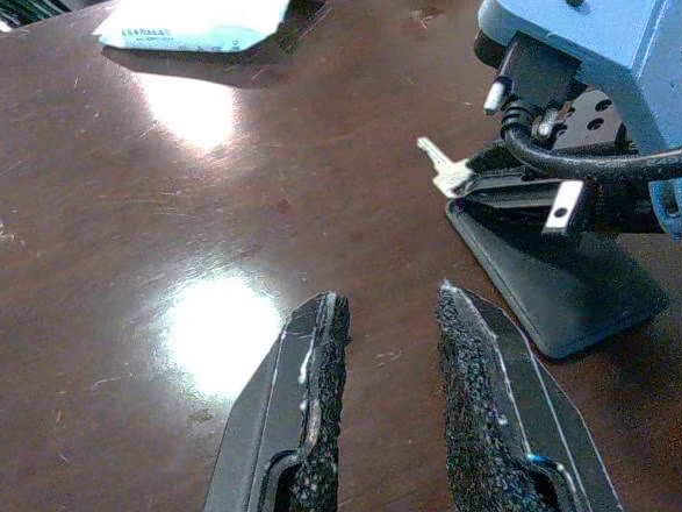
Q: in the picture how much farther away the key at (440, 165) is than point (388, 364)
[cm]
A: 6.2
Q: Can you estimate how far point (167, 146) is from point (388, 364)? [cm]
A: 21.7
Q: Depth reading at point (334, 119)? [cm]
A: 31.7
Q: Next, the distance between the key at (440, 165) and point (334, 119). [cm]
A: 8.3
